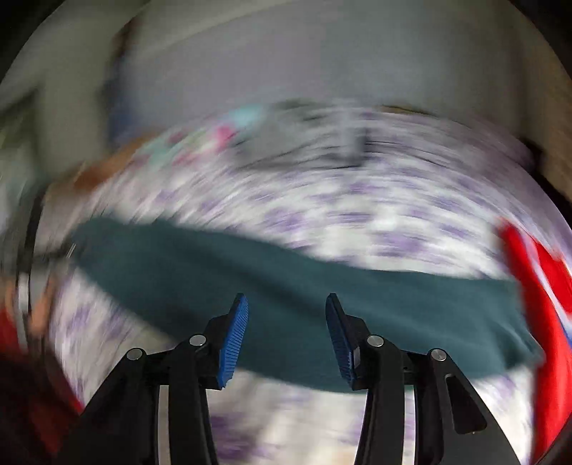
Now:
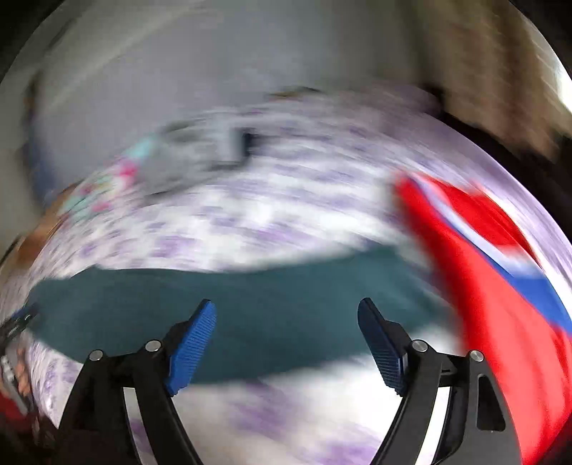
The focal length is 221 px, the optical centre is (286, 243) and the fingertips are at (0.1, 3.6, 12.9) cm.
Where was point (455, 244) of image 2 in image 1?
[544, 297]
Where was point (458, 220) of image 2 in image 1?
[544, 279]
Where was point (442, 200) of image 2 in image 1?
[535, 255]
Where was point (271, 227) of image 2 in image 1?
[395, 234]
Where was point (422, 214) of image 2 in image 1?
[521, 261]
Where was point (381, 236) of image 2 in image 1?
[489, 271]
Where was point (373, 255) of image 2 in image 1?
[491, 284]
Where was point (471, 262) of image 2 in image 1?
[552, 317]
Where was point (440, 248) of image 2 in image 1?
[533, 298]
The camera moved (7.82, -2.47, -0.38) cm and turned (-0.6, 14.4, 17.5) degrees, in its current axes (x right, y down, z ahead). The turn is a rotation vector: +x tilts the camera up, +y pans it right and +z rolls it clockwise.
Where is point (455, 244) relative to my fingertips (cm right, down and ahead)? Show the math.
In image 1: (544, 297)
Lens distortion: too large to triangulate
Estimated depth ≈ 16.5 cm
Right of the camera ≈ 16.1 cm
Down from the camera ≈ 0.1 cm
From the fingertips = (right, down, depth) - fingertips = (16.1, 0.1, 16.5) - (0.1, 3.6, 12.9) = (16.0, -3.5, 3.6) cm
If I closed now, would that point be between the fingertips? no
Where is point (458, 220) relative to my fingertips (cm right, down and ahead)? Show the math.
In image 1: (544, 279)
Lens distortion: too large to triangulate
Estimated depth ≈ 18.8 cm
Right of the camera ≈ 18.9 cm
Down from the camera ≈ -2.5 cm
From the fingertips = (right, down, depth) - fingertips = (18.9, -2.5, 18.8) - (0.1, 3.6, 12.9) = (18.8, -6.1, 5.9) cm
If I closed now, would that point be between the fingertips? no
